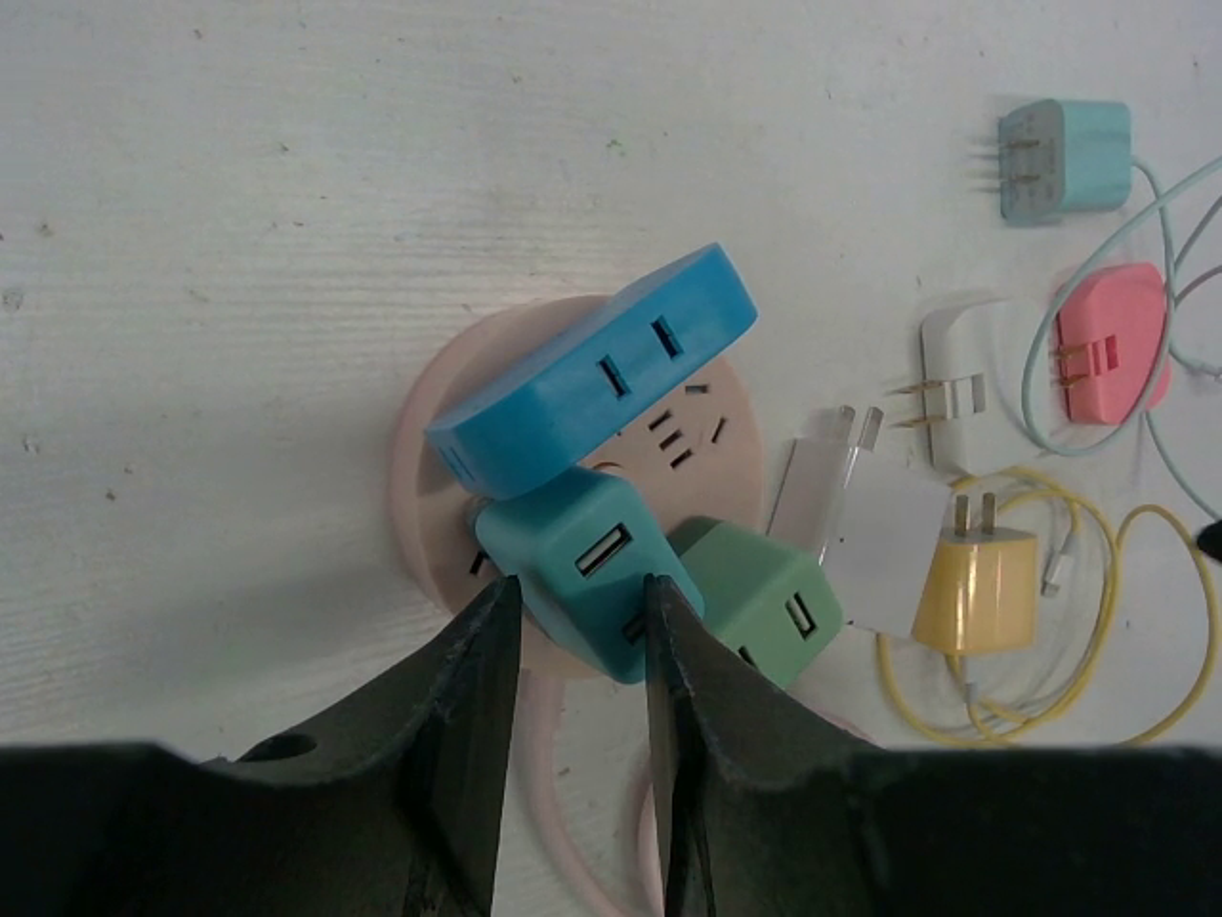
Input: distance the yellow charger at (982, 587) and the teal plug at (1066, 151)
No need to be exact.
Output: 16 cm
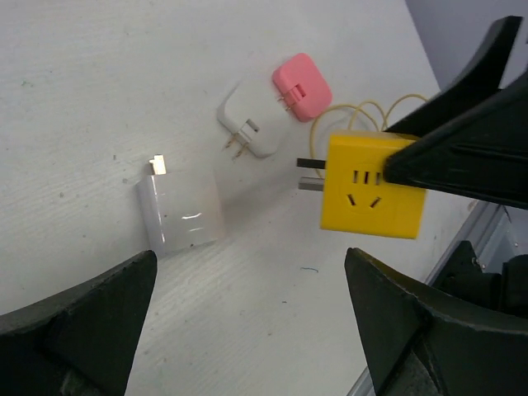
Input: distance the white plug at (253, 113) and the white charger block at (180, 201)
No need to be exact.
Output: 12 cm
